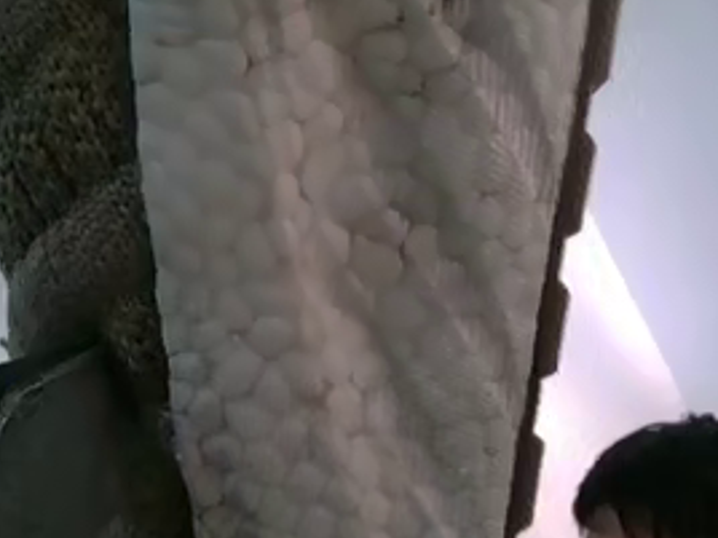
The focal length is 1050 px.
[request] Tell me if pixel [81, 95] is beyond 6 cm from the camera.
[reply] Yes
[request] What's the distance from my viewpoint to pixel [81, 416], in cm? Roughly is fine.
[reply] 9
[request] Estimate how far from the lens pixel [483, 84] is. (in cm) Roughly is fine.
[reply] 9
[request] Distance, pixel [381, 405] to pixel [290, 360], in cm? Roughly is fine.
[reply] 1
